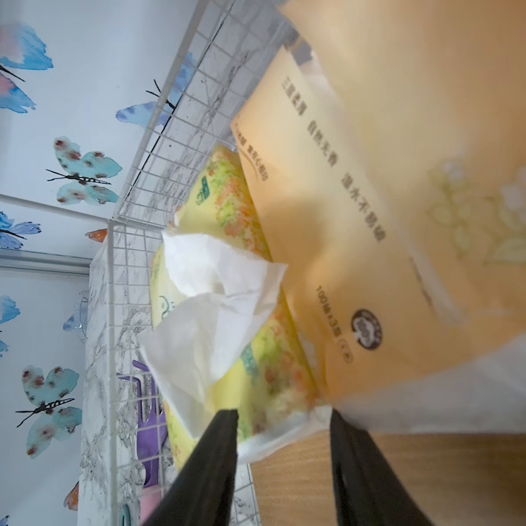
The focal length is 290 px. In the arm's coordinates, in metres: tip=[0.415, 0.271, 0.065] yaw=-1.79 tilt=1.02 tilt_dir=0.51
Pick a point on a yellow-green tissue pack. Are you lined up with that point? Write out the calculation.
Yellow-green tissue pack: at (262, 364)
Spot straight below the gripper: (277, 429)
Offset right in the image ≈ -0.005 m
Offset up in the image ≈ 0.018 m
Image right, in the arm's axes = (cos(yaw), sin(yaw)) = (cos(-1.79), sin(-1.79)) = (-0.217, -0.976)
Image up, in the arm's axes = (-sin(yaw), cos(yaw)) = (0.976, -0.217)
Move = offset right * image right + offset up * image up = -0.005 * (-0.217, -0.976) + 0.018 * (0.976, -0.217) = (0.019, 0.001) m
Target = tip + move = (0.415, 0.271) + (0.019, 0.001) = (0.434, 0.272) m
Length of the move = sqrt(0.019^2 + 0.001^2) = 0.019 m
Lined up (within 0.02 m)? 0.019 < 0.02, so yes
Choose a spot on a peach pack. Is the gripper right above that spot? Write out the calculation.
Peach pack: at (422, 204)
Spot straight below the gripper: (277, 429)
Offset right in the image ≈ 0.051 m
Offset up in the image ≈ 0.056 m
Image right, in the arm's axes = (cos(yaw), sin(yaw)) = (cos(-1.79), sin(-1.79)) = (-0.217, -0.976)
Image up, in the arm's axes = (-sin(yaw), cos(yaw)) = (0.976, -0.217)
Move = offset right * image right + offset up * image up = 0.051 * (-0.217, -0.976) + 0.056 * (0.976, -0.217) = (0.044, -0.062) m
Target = tip + move = (0.415, 0.271) + (0.044, -0.062) = (0.459, 0.209) m
Length of the move = sqrt(0.044^2 + (-0.062)^2) = 0.076 m
Lined up (within 0.02 m)? 0.076 >= 0.02, so no
